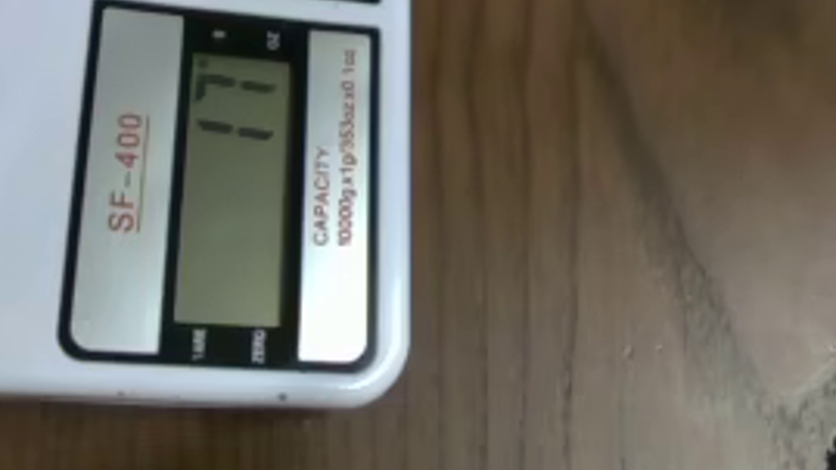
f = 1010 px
For my lab report, what is the width of the grey display at (237, 85)?
Roughly 0.7 inches.
Measure the grey display at (237, 85) for me, longest side.
Roughly 2.0 inches.
